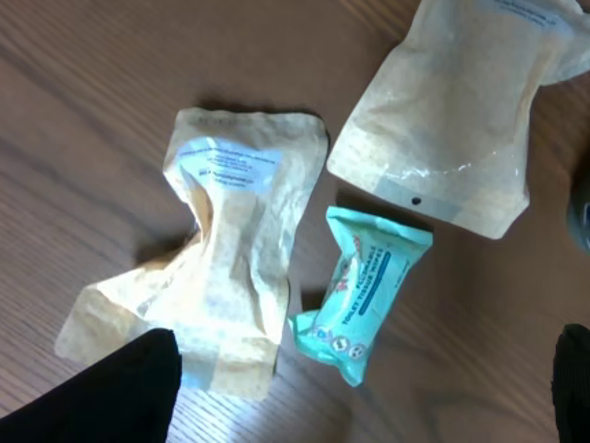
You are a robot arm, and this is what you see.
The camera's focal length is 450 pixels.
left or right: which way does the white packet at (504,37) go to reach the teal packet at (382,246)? left
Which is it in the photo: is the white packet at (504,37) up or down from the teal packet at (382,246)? up
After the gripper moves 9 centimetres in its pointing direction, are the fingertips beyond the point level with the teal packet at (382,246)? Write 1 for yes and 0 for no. 0
